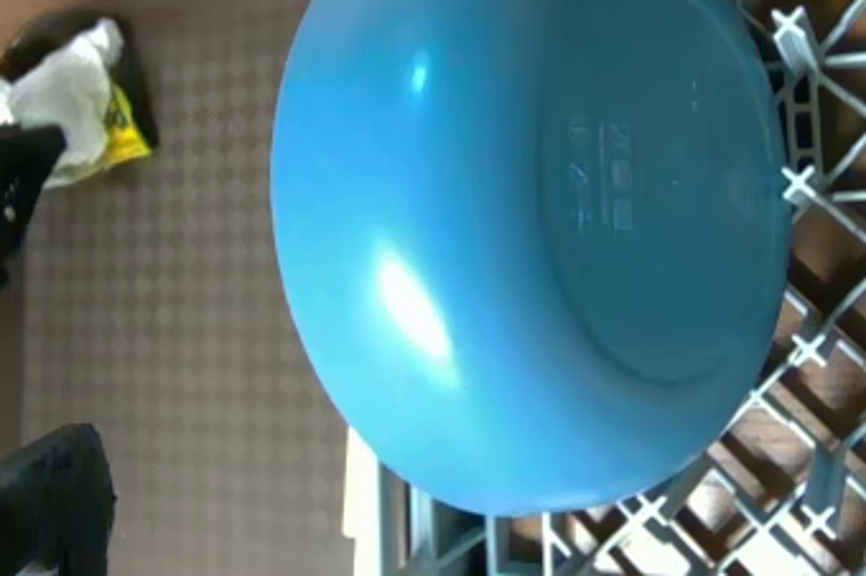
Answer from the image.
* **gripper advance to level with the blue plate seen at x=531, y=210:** 10.3 centimeters.
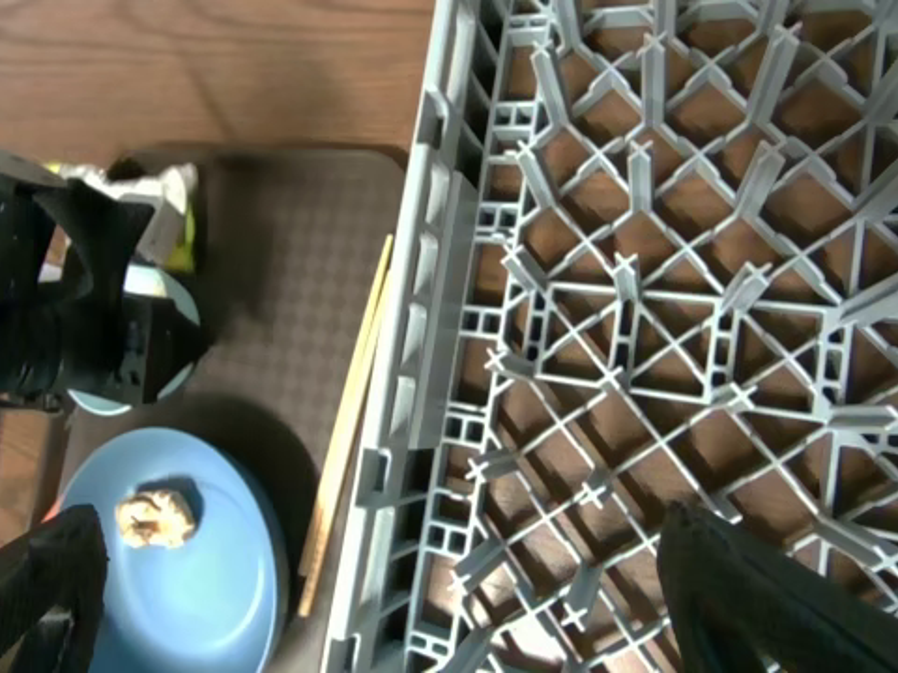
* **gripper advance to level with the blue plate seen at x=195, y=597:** 25.2 centimeters.
